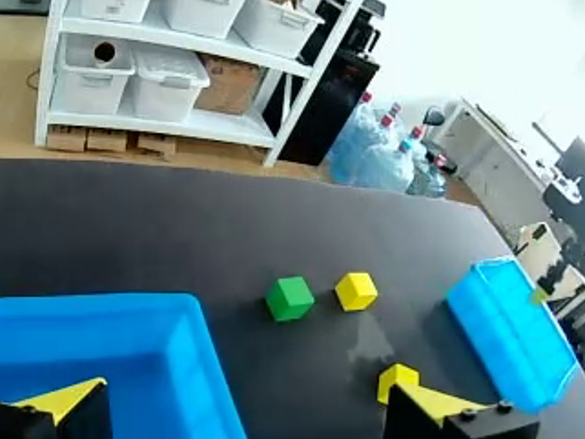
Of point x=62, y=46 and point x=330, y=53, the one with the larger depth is point x=330, y=53.
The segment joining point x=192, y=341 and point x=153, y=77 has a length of 136 centimeters.
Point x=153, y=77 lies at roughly 135 centimeters from the camera.
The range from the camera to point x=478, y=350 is 47 centimeters.
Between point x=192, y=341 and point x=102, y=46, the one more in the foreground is point x=192, y=341.
